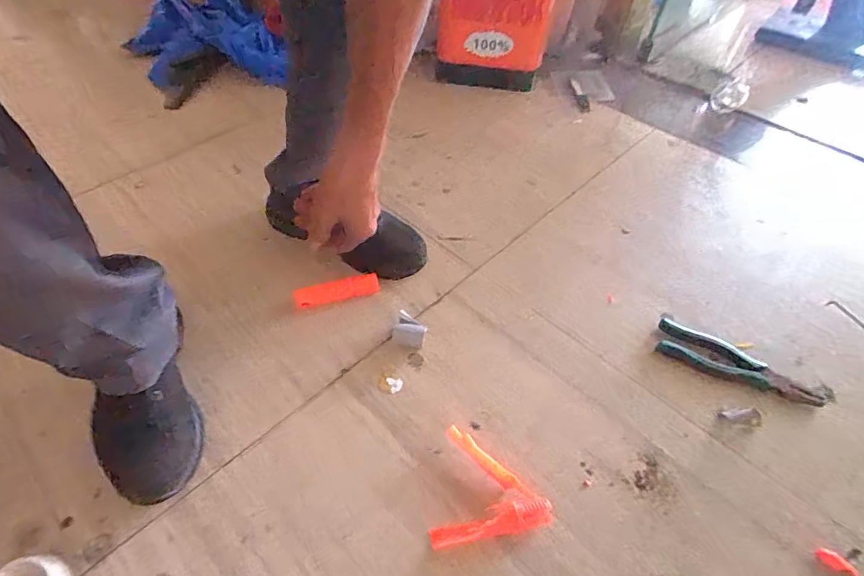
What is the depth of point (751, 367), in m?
0.602
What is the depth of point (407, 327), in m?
0.617
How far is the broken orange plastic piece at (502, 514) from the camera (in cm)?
51.2
